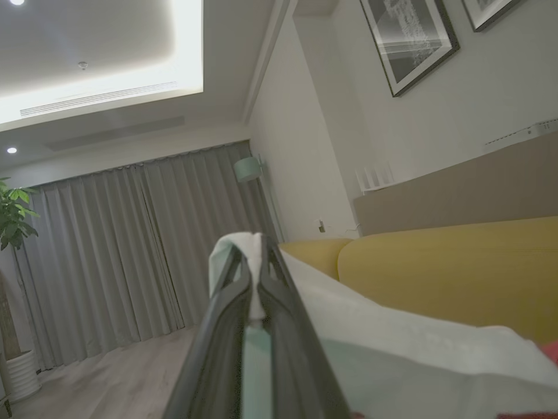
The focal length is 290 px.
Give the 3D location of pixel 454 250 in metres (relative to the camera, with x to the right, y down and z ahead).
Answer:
(0.495, 0.117, 0.837)

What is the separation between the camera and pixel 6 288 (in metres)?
2.470

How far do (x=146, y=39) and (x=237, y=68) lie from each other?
82.2 cm

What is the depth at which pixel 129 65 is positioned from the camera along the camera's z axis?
227.5 cm

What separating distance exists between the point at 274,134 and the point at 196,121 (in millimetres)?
1130

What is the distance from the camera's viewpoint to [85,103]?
2.475 m

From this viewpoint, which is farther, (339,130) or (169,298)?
(169,298)

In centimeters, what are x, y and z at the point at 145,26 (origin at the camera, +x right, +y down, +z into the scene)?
(-95.2, -131.2, 196.4)

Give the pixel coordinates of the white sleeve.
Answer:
[404,355]

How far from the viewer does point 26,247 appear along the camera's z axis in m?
2.852

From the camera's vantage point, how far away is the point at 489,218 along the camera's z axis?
1.013 metres

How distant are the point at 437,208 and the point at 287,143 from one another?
155.8cm

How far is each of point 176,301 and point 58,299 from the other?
4.258 feet

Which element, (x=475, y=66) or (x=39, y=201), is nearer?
(x=475, y=66)

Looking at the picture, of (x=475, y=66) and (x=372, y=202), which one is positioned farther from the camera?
(x=372, y=202)

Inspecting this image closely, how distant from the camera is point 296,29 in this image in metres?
1.905

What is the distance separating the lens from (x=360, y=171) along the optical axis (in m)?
1.818

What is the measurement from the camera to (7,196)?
233.5cm
